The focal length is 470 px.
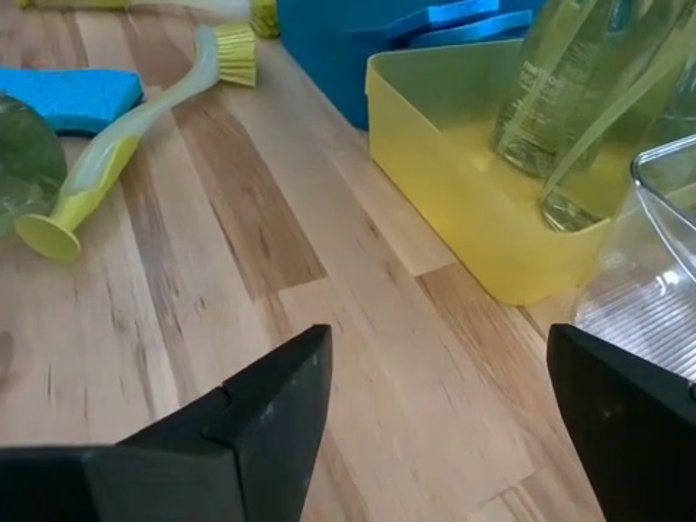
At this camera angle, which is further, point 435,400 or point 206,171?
point 206,171

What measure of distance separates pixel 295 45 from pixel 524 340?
1.073 feet

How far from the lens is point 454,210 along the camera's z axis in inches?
10.44

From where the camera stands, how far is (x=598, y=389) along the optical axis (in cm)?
7.9

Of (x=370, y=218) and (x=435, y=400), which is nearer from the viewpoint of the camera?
(x=435, y=400)

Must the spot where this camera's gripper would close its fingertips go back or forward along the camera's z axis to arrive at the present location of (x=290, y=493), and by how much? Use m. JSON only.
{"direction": "back", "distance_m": 0.027}

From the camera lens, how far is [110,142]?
0.970ft

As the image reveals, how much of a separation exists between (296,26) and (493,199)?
27.5 cm

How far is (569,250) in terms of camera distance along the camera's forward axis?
0.214 meters

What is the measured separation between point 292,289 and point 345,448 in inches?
3.59

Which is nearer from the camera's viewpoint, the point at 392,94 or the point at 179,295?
the point at 179,295

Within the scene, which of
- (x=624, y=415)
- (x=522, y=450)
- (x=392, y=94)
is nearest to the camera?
(x=624, y=415)

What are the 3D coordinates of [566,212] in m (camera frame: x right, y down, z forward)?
(0.147, -0.033, 0.300)

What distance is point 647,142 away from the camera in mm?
248

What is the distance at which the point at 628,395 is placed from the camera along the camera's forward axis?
70mm

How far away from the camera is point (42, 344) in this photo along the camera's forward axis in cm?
22.8

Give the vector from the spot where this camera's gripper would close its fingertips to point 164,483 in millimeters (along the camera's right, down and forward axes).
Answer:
(-40, 2, -62)

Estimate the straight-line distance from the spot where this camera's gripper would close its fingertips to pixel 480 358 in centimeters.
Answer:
13.9

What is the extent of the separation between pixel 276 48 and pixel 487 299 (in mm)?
327

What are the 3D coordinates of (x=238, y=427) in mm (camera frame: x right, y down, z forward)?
(-14, 22, 63)

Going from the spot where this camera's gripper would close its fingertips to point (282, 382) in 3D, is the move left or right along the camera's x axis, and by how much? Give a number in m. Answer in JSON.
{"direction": "left", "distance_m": 0.034}

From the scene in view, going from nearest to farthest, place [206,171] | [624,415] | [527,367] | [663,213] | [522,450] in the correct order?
[624,415], [663,213], [522,450], [527,367], [206,171]

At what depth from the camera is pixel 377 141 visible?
327 millimetres

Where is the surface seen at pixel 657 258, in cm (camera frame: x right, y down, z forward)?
(12.5, -0.1, 17.5)

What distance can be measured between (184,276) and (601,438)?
0.225 m

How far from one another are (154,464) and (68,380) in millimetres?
204

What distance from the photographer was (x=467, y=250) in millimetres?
268
